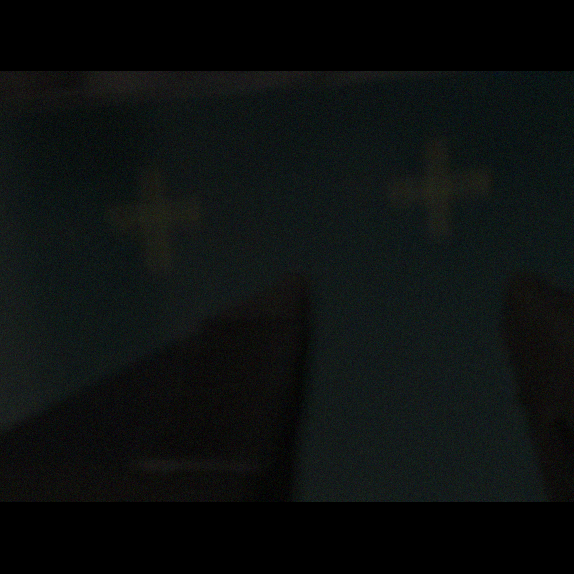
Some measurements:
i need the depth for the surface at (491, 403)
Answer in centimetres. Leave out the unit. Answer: 33.7
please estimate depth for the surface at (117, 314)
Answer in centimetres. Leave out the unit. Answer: 30.8
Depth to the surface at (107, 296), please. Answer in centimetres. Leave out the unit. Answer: 30.6
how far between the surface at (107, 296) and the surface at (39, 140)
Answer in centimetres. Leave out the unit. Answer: 4.2
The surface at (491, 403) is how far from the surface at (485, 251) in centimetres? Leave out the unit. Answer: 4.4
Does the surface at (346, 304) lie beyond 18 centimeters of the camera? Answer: yes
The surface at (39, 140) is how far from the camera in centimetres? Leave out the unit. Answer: 28.9
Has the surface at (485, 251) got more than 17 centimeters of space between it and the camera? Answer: yes
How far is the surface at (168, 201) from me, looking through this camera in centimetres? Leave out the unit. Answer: 30.0
